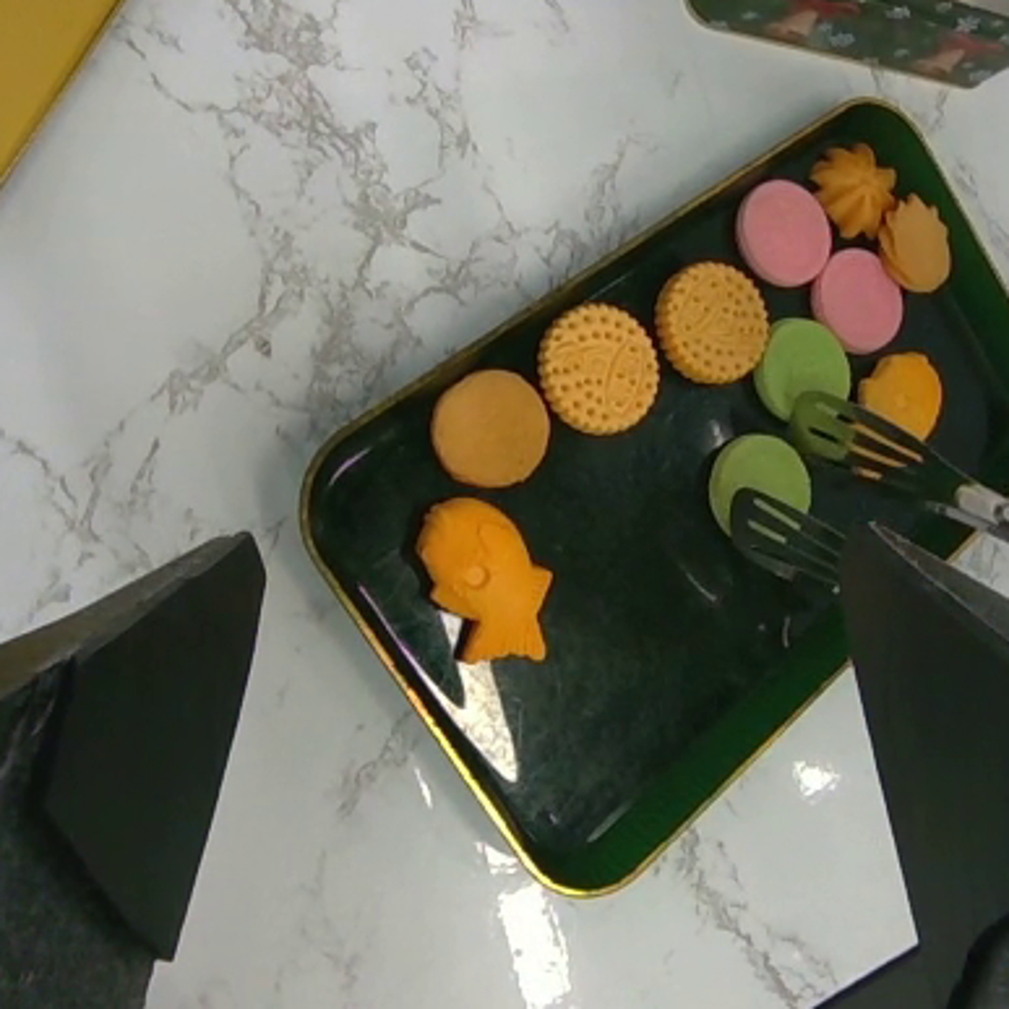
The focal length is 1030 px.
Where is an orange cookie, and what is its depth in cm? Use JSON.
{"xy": [713, 319], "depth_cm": 39.5}
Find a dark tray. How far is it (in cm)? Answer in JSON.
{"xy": [684, 658], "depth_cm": 38.6}
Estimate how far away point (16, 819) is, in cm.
8.2
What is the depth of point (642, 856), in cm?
35.0
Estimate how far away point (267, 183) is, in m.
0.35
